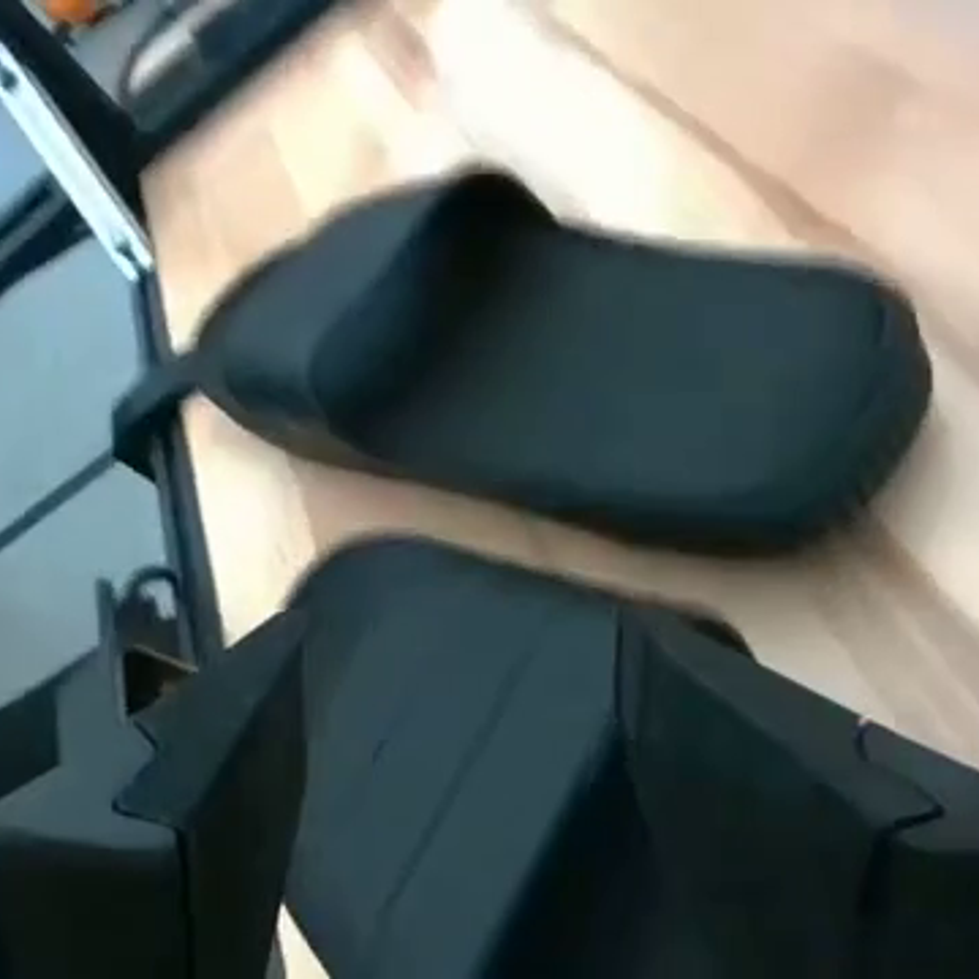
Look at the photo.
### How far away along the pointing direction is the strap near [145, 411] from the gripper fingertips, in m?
0.282 m

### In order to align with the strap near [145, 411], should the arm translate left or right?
left

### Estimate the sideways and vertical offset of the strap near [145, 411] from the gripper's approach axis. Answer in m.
left: 0.113 m, down: 0.049 m

